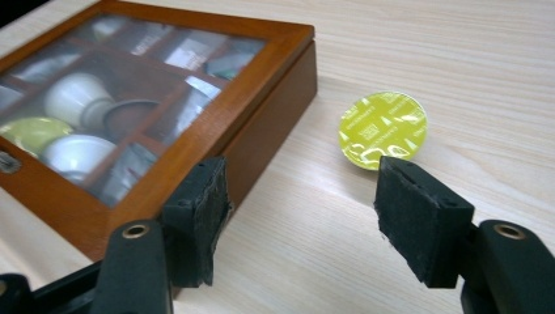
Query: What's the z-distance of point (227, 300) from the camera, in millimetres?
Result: 165
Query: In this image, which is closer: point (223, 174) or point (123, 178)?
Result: point (223, 174)
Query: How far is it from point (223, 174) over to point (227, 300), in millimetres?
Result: 108
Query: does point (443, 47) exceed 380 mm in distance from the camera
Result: No
